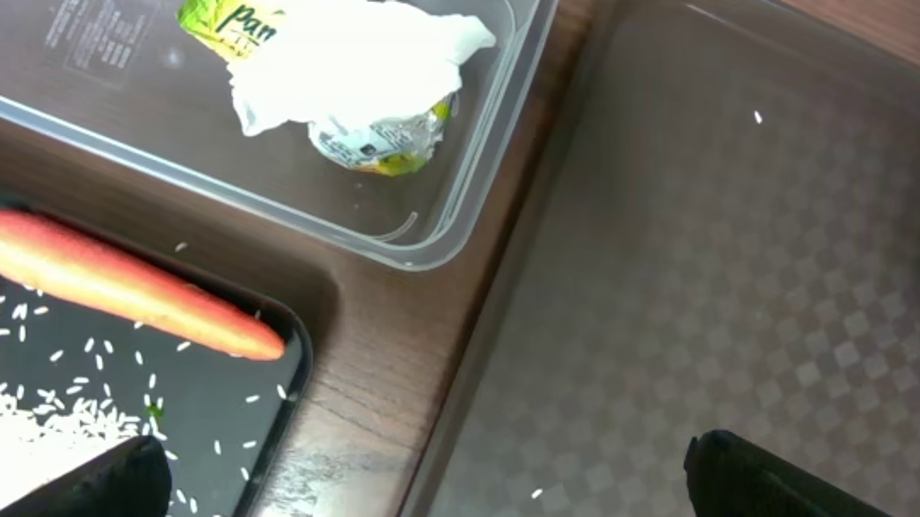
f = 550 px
**From the tips of the fingers, how far is it to the carrot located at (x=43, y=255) in mm?**
213 mm

**From the tips of the fingers, how far is it to the black tray located at (x=210, y=380) in mm?**
192 mm

